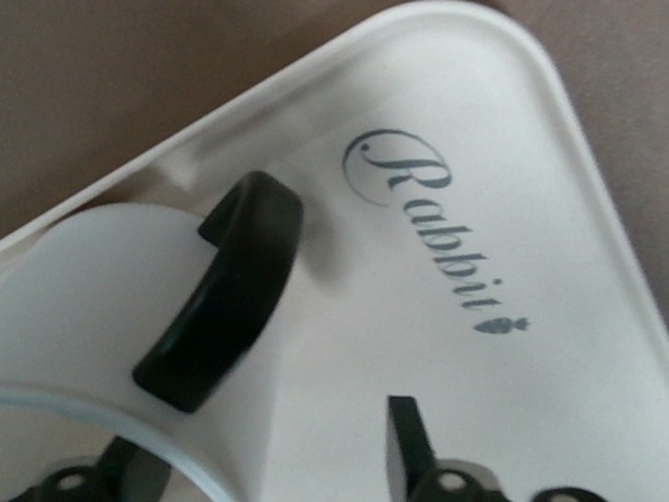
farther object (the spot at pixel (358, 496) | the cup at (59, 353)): The spot at pixel (358, 496)
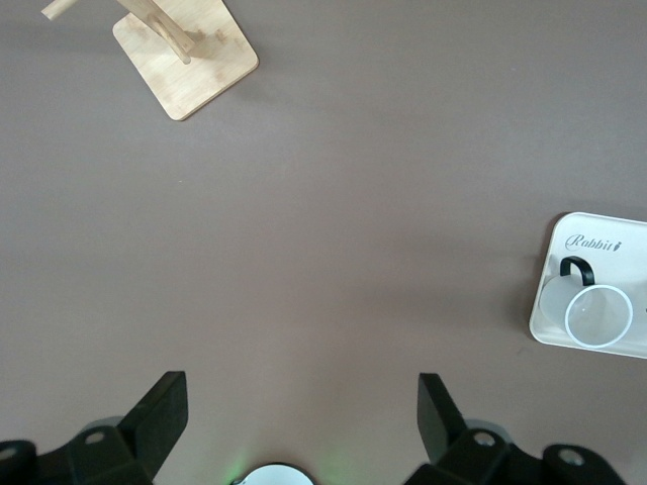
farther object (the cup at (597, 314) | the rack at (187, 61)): The cup
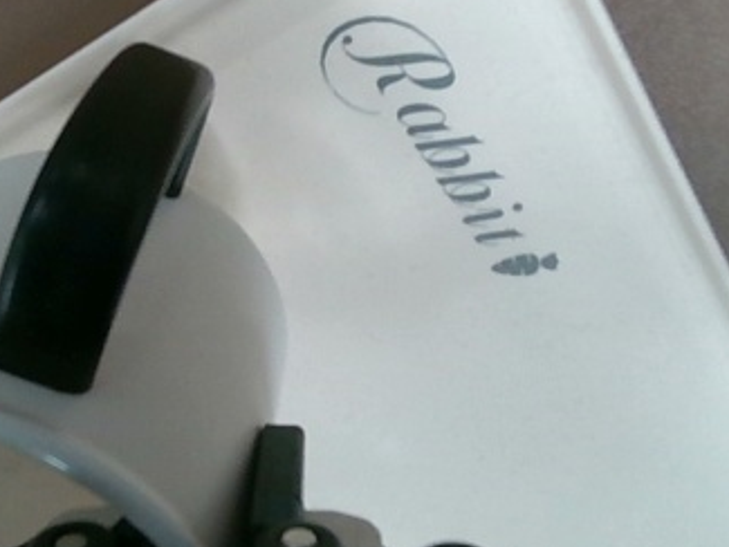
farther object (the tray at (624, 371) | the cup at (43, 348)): The tray
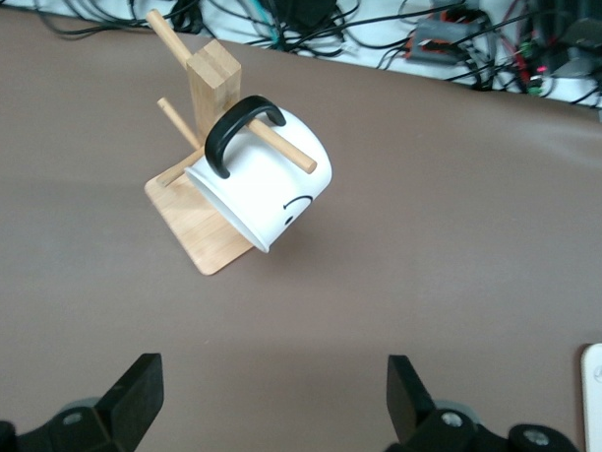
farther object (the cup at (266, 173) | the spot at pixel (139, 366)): The cup at (266, 173)
